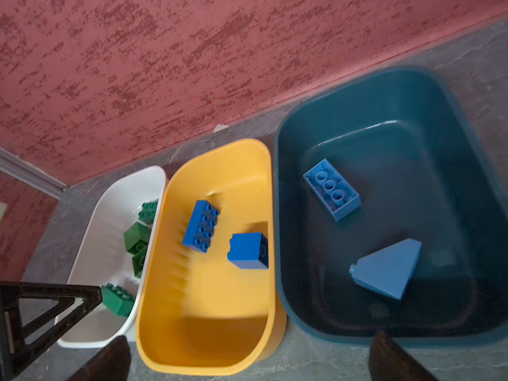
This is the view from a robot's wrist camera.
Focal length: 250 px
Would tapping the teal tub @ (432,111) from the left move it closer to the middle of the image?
no
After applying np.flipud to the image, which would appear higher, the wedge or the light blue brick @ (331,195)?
the wedge
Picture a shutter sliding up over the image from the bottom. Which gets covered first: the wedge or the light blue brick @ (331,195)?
the wedge
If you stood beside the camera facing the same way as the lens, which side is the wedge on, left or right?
right
